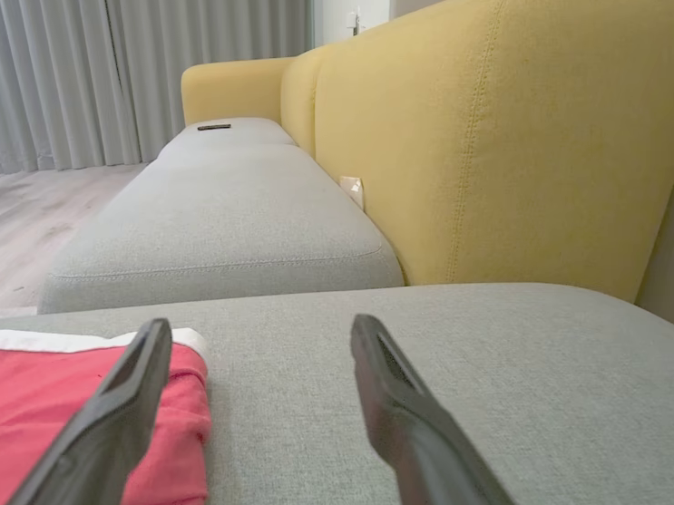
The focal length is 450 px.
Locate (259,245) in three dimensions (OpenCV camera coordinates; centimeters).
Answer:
(-11.6, -1.1, 67.1)

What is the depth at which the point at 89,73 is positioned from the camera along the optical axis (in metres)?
3.231

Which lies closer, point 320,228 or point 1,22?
point 320,228

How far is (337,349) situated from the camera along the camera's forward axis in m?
0.348

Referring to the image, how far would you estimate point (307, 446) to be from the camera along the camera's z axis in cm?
24.9

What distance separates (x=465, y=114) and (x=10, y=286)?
1.454 meters

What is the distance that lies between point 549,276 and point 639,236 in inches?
4.92

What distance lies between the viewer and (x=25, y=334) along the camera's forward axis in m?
0.252

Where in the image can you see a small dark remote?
[215, 127]

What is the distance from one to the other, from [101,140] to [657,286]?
3690 mm

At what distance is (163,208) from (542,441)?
27.38 inches

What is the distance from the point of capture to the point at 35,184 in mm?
2833

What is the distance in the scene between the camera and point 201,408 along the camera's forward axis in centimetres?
23.1

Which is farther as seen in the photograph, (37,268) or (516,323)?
(37,268)

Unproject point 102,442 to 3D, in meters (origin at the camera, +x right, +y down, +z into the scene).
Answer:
(-0.038, 0.031, 0.065)

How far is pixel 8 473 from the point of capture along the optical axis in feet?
0.550

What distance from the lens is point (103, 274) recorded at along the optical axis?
60.7 cm

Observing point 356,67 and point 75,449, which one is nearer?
point 75,449
